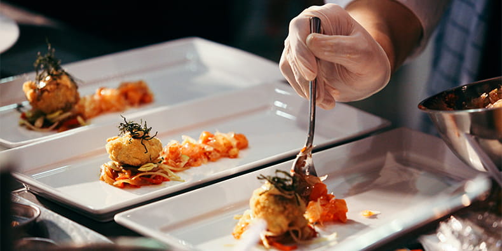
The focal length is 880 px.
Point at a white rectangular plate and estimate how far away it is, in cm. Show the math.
Pixel: (194, 117)
Edges: (19, 178), (384, 121)
Span in the image = sqrt((384 - 19)**2 + (178 - 121)**2) = 369 px
True span ~ 37.6 cm
Distance from the camera = focal length * true span / span in the image = 880 * 37.6 / 369 = 89.7 cm
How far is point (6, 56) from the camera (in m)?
1.16
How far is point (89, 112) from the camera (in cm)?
100.3
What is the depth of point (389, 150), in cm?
85.3
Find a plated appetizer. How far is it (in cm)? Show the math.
Pixel: (161, 160)
Edges: (101, 166), (247, 143)
Span in the image = sqrt((247 - 101)**2 + (166 - 143)**2) = 148 px
True span ~ 13.8 cm
Distance from the camera = focal length * true span / span in the image = 880 * 13.8 / 148 = 82.1 cm
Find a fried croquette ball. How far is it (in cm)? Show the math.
Pixel: (278, 210)
Edges: (251, 196), (307, 225)
Span in the image = sqrt((307 - 251)**2 + (225 - 196)**2) = 63 px
True span ~ 5.0 cm
Distance from the camera = focal length * true span / span in the image = 880 * 5.0 / 63 = 69.8 cm
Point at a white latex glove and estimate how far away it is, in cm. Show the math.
Pixel: (335, 56)
Edges: (289, 33), (384, 85)
Span in the image = sqrt((384 - 289)**2 + (85 - 33)**2) = 108 px
True span ~ 10.3 cm
Distance from the camera = focal length * true span / span in the image = 880 * 10.3 / 108 = 83.9 cm
